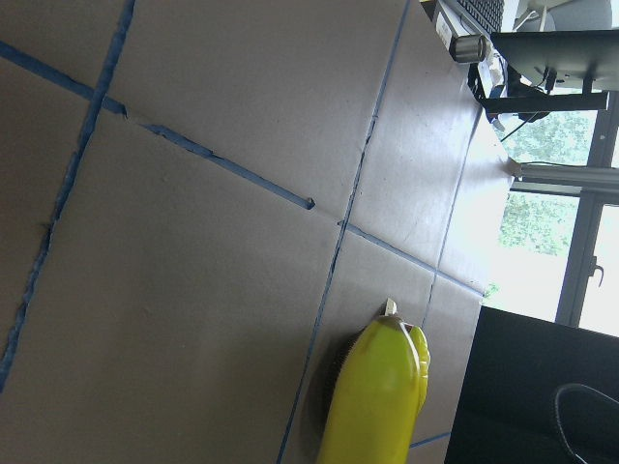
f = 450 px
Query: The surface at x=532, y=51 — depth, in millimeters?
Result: 998 millimeters, roughly.
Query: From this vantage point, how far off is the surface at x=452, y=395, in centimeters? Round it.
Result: That's 122 centimeters.
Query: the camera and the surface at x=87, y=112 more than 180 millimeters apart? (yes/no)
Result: Yes.
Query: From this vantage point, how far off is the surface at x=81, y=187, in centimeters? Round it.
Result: It's 36 centimeters away.
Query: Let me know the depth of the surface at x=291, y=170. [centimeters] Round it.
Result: Estimated at 56 centimeters.
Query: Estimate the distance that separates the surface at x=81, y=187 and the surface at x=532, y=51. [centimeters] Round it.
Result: I'd say 100 centimeters.
